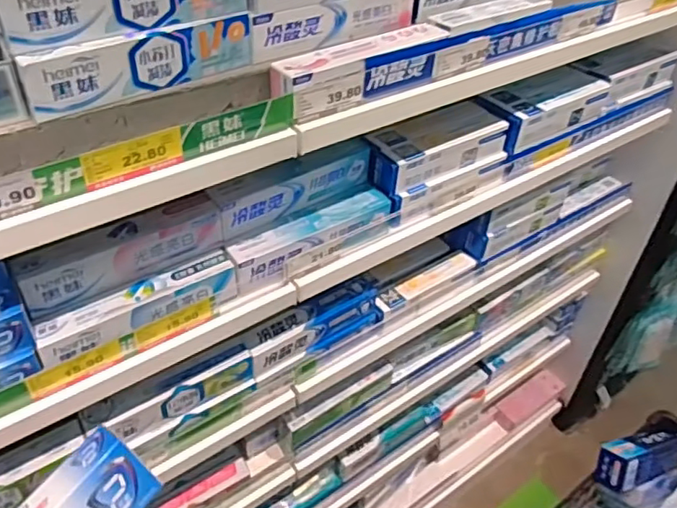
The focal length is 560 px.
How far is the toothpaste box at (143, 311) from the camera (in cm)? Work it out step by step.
Edges: (37, 346), (235, 271)
True span ≈ 24.0 cm
Apparent span = √((235 − 37)² + (346 − 271)²) = 212 px
Depth = focal length × true span / apparent span = 560 × 24.0 / 212 = 63.4 cm
